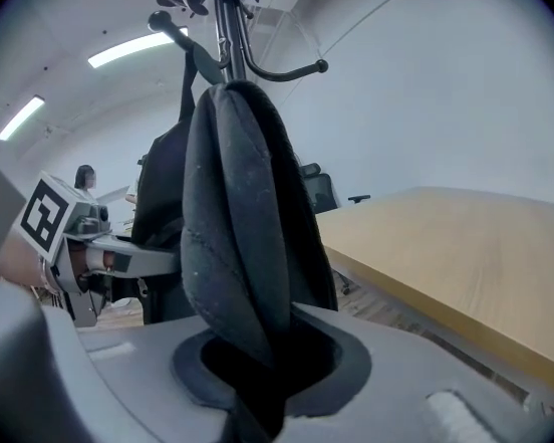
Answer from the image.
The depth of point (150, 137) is 2017mm.
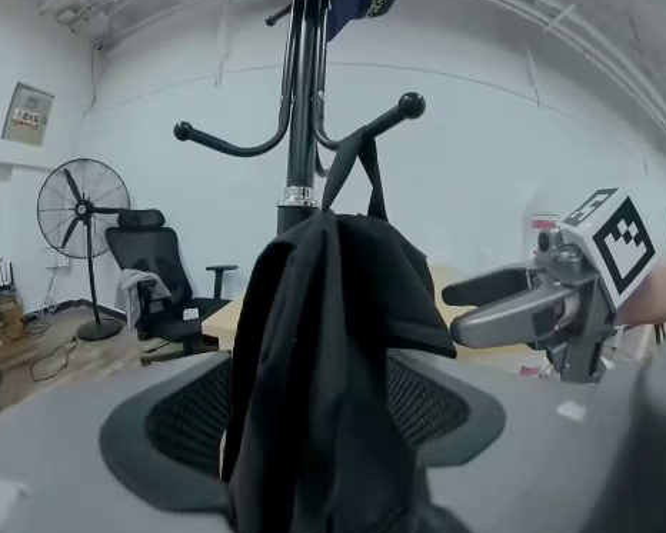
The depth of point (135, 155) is 1197mm.
